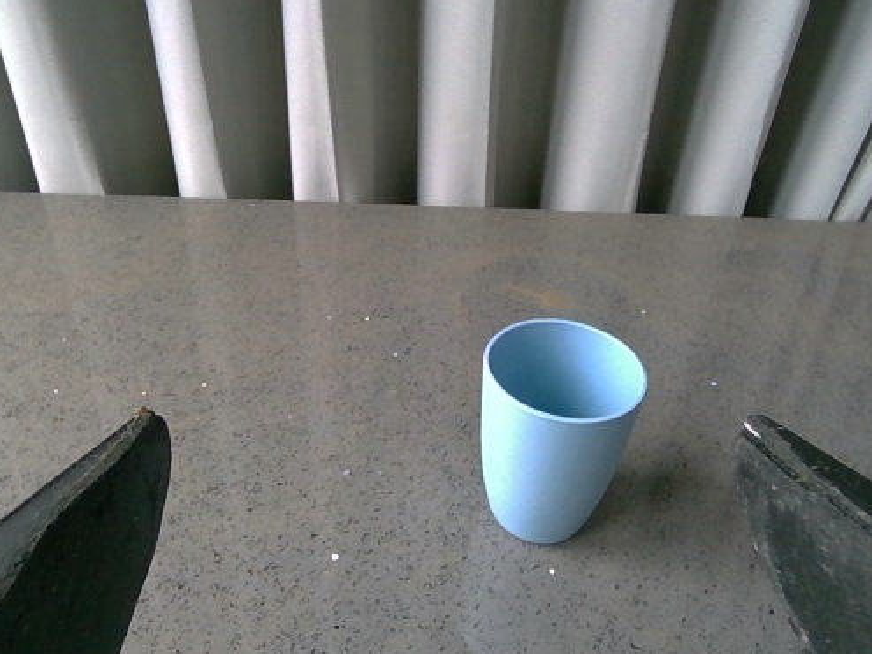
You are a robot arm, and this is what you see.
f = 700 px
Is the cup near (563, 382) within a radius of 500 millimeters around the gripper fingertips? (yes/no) yes
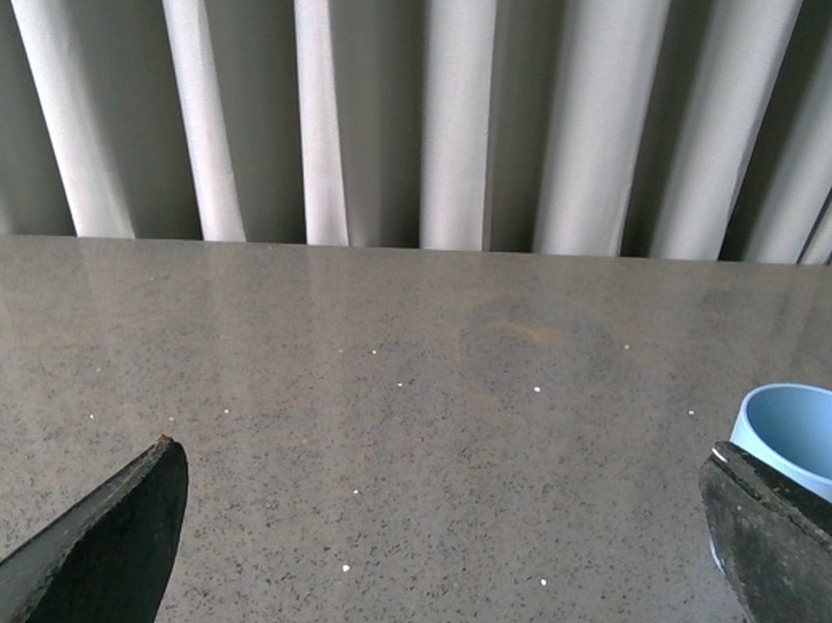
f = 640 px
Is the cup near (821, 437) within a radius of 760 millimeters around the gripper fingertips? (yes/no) yes
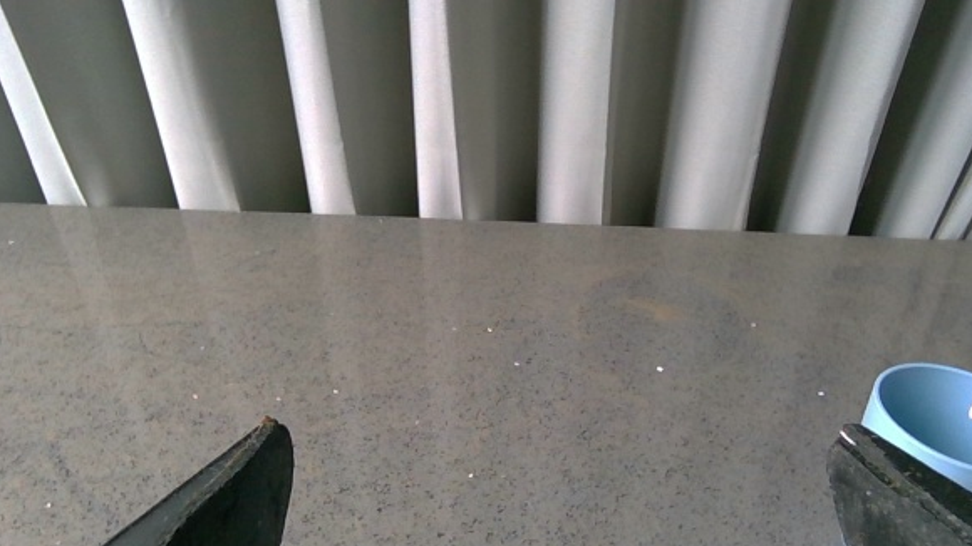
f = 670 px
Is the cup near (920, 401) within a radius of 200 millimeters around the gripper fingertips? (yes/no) no
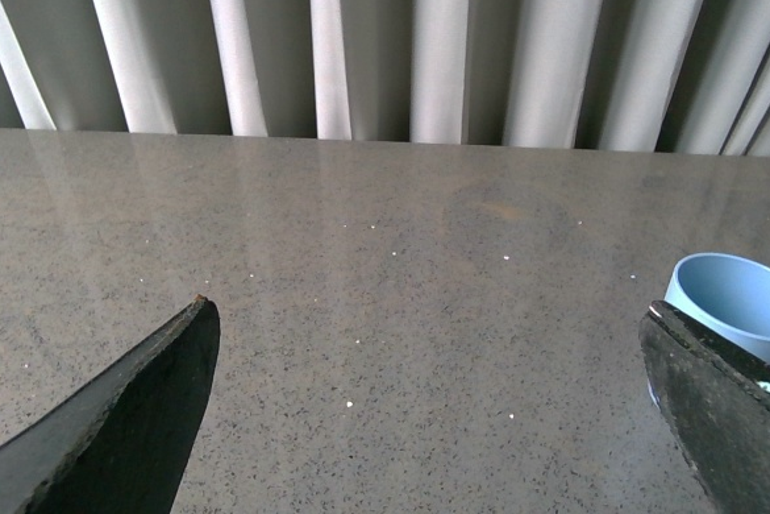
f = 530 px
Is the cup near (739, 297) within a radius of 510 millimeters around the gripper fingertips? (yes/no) yes
